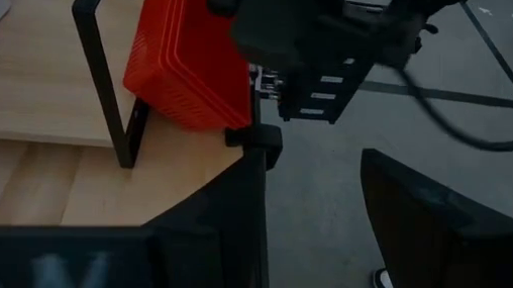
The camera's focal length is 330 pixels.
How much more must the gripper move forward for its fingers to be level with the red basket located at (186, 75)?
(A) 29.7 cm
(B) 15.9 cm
B
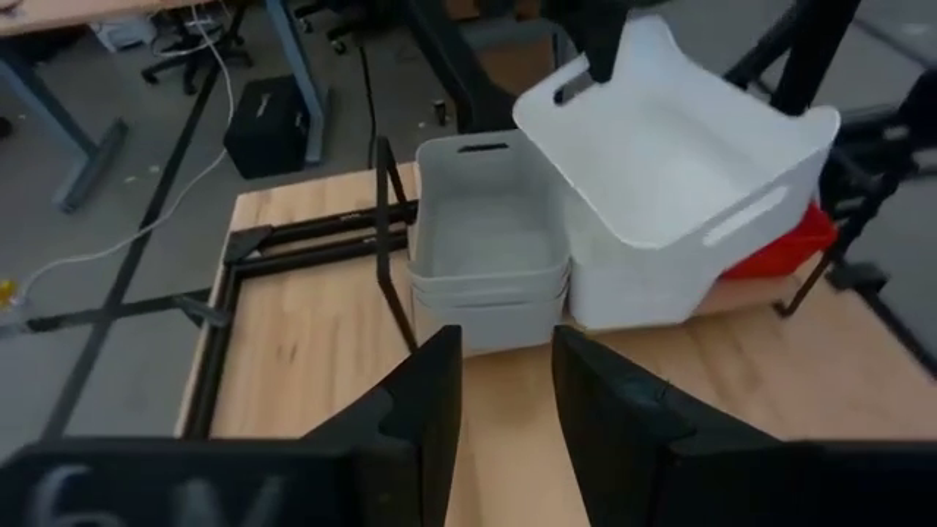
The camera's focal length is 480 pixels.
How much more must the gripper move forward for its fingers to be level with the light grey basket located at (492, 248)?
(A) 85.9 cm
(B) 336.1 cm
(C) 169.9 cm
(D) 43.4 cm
D
